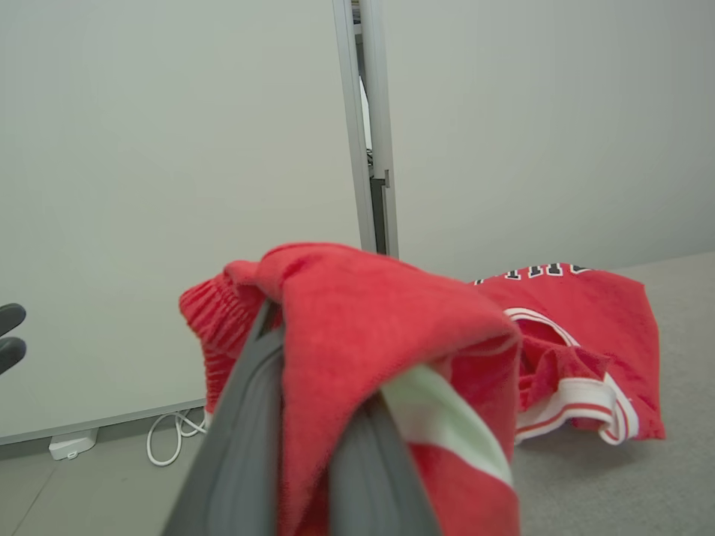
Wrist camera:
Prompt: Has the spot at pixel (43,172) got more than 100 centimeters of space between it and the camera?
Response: no

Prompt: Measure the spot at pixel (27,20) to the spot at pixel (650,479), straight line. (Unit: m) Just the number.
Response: 0.89

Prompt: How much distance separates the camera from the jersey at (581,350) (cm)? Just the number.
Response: 25

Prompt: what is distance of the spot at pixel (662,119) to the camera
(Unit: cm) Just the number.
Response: 79

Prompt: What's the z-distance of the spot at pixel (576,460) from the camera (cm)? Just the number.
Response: 27

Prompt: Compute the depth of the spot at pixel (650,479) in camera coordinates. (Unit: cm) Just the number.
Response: 25

